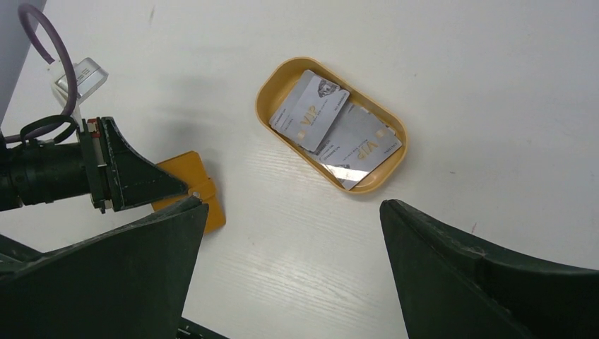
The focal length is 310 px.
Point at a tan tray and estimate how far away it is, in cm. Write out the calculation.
Pixel: (280, 84)
Endpoints: (272, 74), (391, 173)
Size in the image = √((391 - 272)² + (173 - 74)²) = 155 px
Physical size ≈ 19.0 cm
Depth = focal length · physical size / size in the image = 310 · 19.0 / 155 = 38.0 cm
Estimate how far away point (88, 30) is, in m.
0.546
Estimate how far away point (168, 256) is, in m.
0.108
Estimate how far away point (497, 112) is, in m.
0.343
